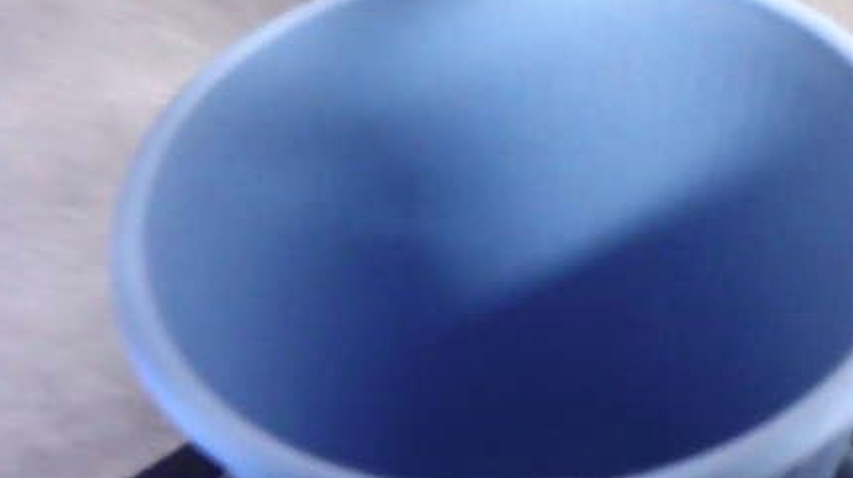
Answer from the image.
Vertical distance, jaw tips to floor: 86 millimeters
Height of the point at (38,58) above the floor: 0 millimeters
